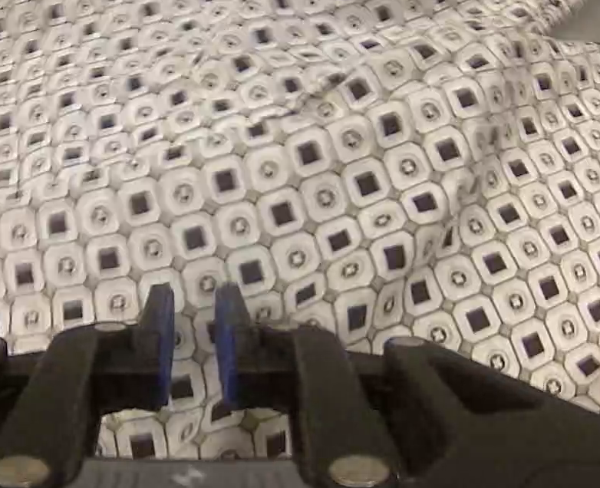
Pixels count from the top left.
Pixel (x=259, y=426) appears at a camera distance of 16.3 cm.
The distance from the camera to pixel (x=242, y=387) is 10.0 cm.
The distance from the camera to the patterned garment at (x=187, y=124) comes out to 20.5 cm.
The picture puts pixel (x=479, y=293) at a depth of 18.8 cm.
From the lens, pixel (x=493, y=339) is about 18.0 cm away.
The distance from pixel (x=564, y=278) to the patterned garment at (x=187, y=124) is 15.1 cm.
